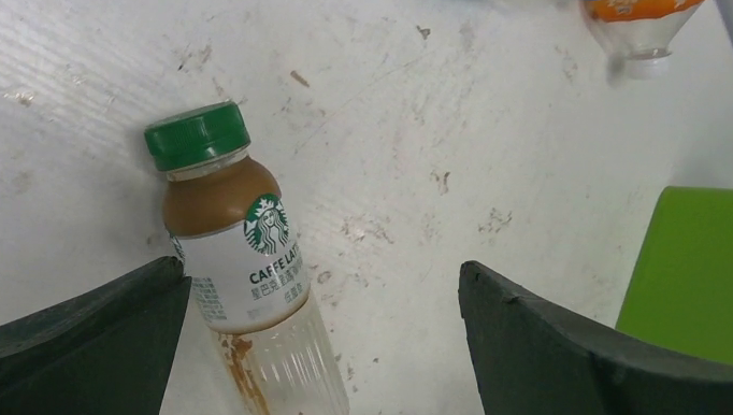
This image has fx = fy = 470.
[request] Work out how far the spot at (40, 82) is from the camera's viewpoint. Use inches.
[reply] about 6.9 inches
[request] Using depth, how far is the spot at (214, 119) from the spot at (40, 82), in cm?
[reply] about 7.3 centimeters
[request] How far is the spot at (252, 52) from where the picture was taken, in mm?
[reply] about 226 millimeters
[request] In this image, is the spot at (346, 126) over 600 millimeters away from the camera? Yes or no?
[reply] no
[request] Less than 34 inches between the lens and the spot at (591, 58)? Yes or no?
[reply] yes
